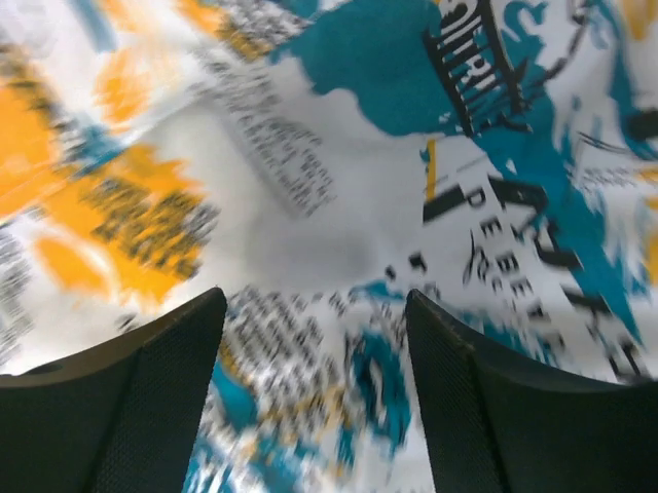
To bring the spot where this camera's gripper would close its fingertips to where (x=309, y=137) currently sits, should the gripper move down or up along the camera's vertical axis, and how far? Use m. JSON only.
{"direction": "up", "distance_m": 0.058}

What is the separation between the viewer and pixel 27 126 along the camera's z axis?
5.87 inches

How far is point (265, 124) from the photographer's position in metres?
0.146

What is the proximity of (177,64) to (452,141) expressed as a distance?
101 millimetres

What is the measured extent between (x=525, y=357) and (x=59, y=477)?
8.9cm

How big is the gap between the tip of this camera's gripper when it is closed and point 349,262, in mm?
20

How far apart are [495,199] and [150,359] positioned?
123 millimetres

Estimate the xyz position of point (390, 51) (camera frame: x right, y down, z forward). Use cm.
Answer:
(2.0, -6.6, 13.4)

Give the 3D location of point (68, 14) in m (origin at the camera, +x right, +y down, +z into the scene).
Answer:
(-0.087, -0.079, 0.134)

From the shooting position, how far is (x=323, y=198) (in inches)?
5.95

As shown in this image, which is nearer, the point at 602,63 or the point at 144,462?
the point at 144,462

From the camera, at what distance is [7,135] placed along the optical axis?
0.495 ft

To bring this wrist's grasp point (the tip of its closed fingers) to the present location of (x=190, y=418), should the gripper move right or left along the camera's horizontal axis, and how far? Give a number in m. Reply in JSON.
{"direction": "left", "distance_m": 0.032}

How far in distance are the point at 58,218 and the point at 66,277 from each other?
2.7 centimetres

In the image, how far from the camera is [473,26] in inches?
5.13

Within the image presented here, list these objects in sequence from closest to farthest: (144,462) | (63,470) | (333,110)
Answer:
(63,470) < (144,462) < (333,110)

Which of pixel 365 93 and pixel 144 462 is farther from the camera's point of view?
pixel 365 93

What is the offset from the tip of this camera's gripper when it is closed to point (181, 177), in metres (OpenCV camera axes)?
(-0.050, -0.044, 0.003)

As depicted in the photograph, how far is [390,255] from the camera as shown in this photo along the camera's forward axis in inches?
6.13

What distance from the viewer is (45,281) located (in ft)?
0.573

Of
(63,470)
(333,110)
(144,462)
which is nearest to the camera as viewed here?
(63,470)

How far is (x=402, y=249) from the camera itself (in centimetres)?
15.4

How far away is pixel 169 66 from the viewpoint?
0.459 feet

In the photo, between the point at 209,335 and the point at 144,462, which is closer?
the point at 144,462

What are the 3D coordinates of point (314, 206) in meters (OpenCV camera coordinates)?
(-0.006, -0.016, 0.152)

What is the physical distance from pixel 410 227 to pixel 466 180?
0.086 feet

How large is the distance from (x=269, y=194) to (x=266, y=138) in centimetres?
2.1
